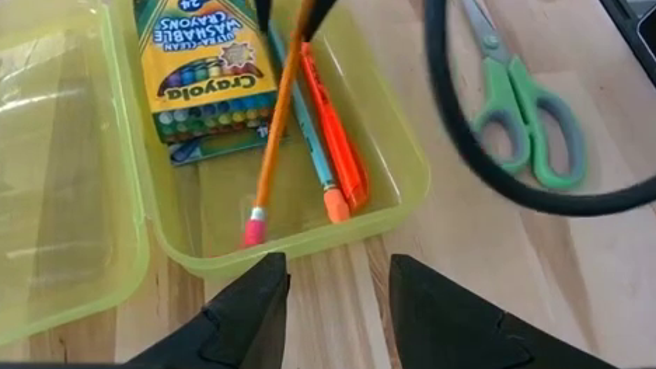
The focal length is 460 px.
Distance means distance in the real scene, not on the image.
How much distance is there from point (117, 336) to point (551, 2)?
37.7 cm

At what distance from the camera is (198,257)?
23.1cm

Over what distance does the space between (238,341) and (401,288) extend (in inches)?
1.64

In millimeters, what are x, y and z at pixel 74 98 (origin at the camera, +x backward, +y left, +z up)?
(-276, 158, 53)

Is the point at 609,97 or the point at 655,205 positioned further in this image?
the point at 609,97

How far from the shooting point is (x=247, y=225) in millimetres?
242

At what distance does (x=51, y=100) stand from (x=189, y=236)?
0.434 ft

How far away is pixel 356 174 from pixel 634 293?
158mm

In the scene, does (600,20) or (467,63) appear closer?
(467,63)

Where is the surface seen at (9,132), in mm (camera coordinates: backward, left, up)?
(-259, 189, 31)

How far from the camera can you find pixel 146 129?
0.877 feet

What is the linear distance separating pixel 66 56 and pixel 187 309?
19.4cm

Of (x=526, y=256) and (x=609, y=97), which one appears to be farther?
(x=609, y=97)

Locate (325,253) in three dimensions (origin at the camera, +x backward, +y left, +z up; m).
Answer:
(-0.239, 0.001, -0.036)

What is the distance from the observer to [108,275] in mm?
222

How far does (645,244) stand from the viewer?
0.848 feet

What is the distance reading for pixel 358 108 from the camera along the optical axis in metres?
0.29

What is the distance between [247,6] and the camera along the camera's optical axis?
28.8 cm

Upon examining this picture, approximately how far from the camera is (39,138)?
0.848ft

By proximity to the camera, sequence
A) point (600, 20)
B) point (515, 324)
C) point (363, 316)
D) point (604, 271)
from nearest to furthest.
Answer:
point (515, 324) < point (363, 316) < point (604, 271) < point (600, 20)

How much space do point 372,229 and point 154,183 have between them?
0.12 m

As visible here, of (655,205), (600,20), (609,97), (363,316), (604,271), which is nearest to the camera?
(363,316)

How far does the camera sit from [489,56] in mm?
321
